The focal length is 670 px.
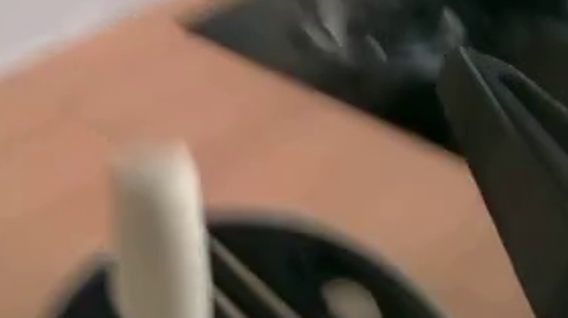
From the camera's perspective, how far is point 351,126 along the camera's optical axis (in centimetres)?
67.5

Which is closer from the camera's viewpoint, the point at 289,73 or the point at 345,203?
the point at 345,203

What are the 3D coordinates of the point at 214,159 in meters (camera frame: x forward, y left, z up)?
(0.618, 0.067, 0.000)

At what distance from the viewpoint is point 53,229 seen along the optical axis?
51.7 cm

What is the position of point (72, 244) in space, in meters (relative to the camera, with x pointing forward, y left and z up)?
(0.508, 0.167, -0.068)

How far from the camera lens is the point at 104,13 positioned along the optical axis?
80.0cm

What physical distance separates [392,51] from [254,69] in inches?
6.05

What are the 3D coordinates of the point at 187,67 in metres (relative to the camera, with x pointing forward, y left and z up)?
(0.740, 0.110, 0.102)

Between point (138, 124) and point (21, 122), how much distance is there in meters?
0.118

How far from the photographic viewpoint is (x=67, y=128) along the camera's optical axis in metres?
0.631

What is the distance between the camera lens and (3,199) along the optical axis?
1.762ft

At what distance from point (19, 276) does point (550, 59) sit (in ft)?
1.903

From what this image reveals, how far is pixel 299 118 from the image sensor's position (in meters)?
0.679

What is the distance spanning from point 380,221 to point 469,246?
0.224ft

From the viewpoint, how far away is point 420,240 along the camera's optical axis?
1.835 ft

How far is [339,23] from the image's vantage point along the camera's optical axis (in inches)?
31.74

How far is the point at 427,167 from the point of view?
2.095 ft

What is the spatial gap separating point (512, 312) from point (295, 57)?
13.96 inches

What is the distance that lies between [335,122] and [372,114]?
3.7 centimetres
